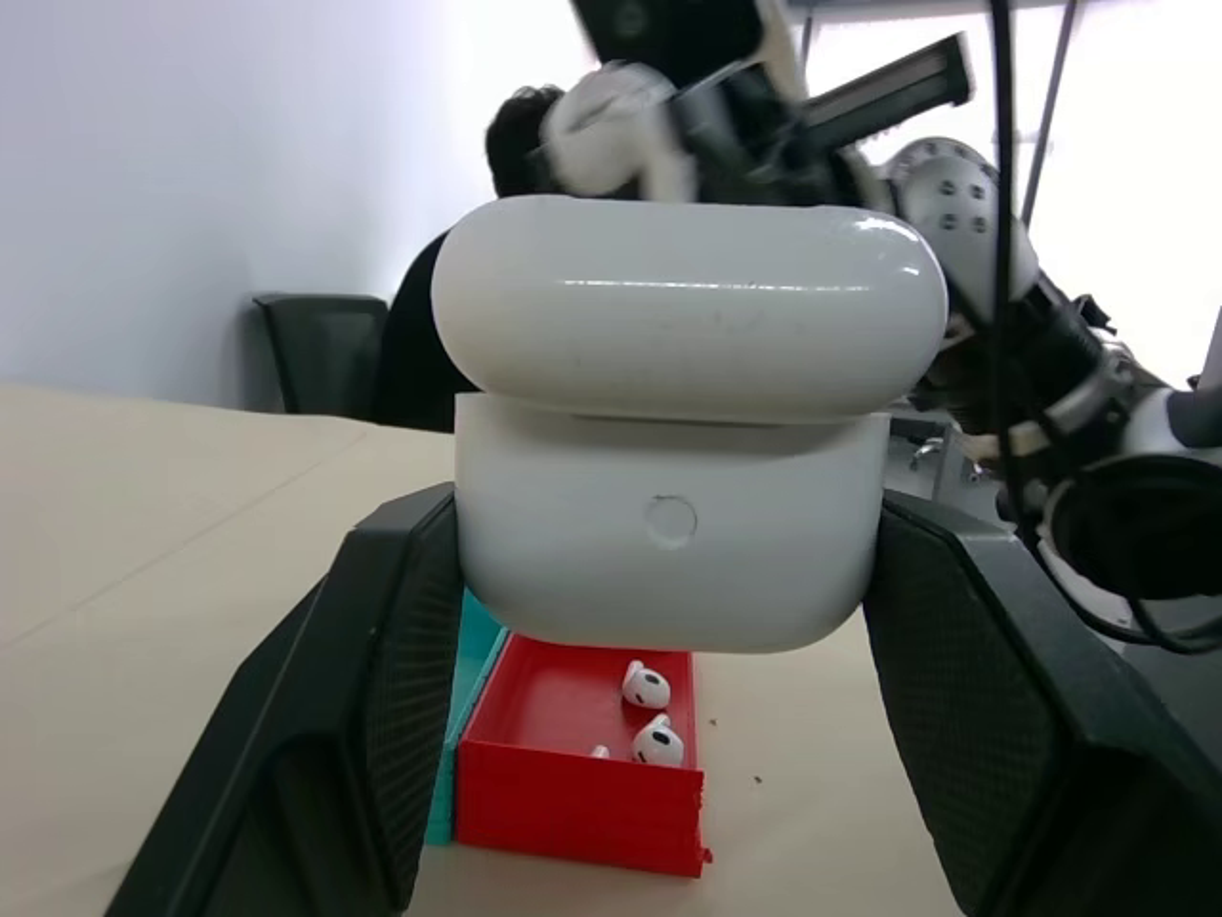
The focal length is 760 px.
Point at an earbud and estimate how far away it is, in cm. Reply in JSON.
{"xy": [655, 746], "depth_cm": 22.8}
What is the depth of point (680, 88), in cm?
19.7
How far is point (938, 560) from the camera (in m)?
0.077
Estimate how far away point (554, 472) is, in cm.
8.5
